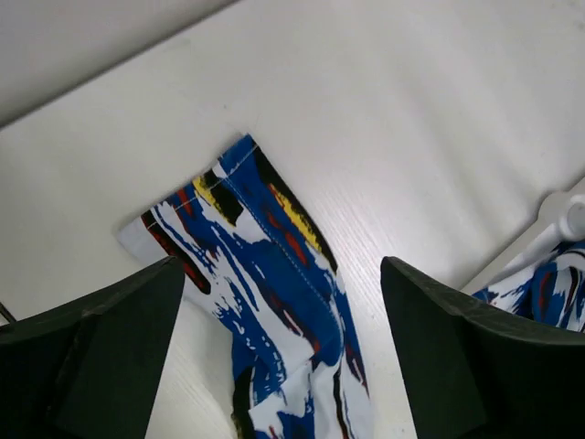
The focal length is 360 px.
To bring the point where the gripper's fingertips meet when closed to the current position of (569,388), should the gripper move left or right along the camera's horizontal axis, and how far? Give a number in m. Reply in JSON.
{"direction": "right", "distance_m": 0.046}

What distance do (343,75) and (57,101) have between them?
25.5 centimetres

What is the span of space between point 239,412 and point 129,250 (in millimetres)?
184

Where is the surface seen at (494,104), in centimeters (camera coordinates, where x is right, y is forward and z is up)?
(22.2, 39.6, 13.4)

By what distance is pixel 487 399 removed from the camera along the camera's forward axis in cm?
6.8

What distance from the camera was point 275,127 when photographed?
0.338 m

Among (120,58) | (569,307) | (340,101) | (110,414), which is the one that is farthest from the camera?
(569,307)

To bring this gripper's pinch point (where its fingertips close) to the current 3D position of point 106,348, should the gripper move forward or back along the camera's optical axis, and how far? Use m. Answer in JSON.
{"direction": "back", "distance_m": 0.060}

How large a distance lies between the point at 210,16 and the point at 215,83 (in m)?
0.060

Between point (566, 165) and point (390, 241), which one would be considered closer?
point (390, 241)

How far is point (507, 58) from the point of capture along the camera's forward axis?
1.306ft

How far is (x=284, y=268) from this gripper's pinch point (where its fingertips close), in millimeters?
190

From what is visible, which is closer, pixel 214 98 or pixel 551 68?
pixel 214 98

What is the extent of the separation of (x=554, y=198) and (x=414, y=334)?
40.4cm

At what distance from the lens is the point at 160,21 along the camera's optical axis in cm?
31.1

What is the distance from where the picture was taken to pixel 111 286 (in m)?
0.108

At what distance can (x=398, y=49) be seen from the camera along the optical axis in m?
0.364

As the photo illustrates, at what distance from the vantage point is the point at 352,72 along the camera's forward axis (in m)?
0.354

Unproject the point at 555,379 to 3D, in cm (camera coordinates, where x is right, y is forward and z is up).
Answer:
(3.8, 5.2, -2.2)

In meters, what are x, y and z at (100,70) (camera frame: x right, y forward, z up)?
(-0.167, 0.302, 0.131)

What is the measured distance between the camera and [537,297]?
1.306 ft

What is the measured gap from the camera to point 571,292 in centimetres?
40.8

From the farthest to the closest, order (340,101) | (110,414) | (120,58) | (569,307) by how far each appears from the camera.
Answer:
(569,307), (340,101), (120,58), (110,414)

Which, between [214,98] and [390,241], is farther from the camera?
[390,241]

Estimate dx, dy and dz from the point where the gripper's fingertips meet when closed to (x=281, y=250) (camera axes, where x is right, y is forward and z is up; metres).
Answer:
(-0.006, 0.188, -0.008)

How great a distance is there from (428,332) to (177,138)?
0.921ft

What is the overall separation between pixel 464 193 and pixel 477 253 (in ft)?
0.229
